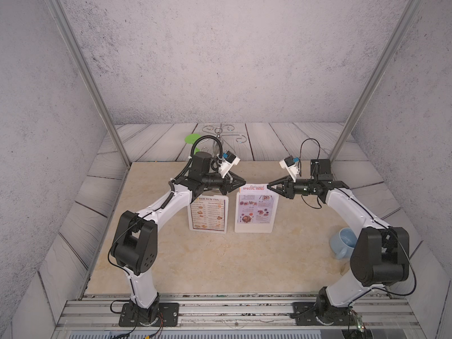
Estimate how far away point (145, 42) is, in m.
0.810
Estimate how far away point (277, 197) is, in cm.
84.2
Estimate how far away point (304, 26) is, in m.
0.774
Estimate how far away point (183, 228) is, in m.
0.971
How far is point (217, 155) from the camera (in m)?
0.737
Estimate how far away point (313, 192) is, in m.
0.693
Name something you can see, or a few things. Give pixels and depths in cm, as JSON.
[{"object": "dim sum inn menu", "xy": [208, 213], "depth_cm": 88.3}, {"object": "aluminium base rail", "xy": [375, 311], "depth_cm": 76.0}, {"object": "green plastic wine glass", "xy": [190, 139], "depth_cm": 94.0}, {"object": "chrome glass holder stand", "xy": [219, 132], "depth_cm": 91.0}]
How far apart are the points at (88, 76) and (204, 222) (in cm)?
77.0
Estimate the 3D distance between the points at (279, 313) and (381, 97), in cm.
94.4
